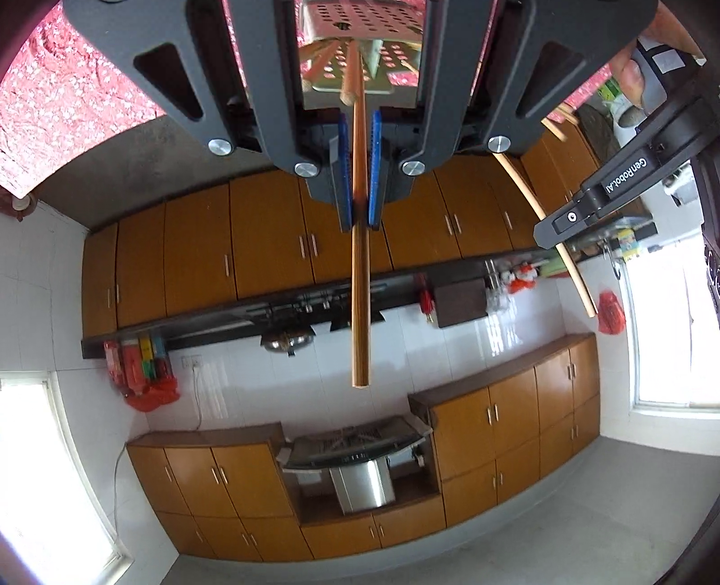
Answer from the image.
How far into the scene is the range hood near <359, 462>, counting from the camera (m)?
Roughly 1.24 m.
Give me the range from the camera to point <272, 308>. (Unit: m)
Roughly 1.35 m.
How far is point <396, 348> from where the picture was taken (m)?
Roughly 1.84 m.
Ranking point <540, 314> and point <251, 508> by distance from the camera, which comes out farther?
Point <540, 314>.
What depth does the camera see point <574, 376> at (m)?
Roughly 1.59 m.
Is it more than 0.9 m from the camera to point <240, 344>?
Yes.
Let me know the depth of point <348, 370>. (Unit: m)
Roughly 1.78 m.
